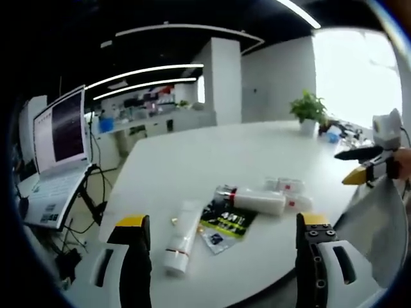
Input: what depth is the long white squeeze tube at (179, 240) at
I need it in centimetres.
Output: Around 20 centimetres.
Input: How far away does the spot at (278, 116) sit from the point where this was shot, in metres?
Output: Close to 2.75 metres.
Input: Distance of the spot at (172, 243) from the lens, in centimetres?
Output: Roughly 20 centimetres.
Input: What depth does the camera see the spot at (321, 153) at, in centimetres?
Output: I'd say 59 centimetres.
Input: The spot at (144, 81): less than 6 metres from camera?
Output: Yes
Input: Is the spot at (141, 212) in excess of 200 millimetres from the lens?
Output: Yes
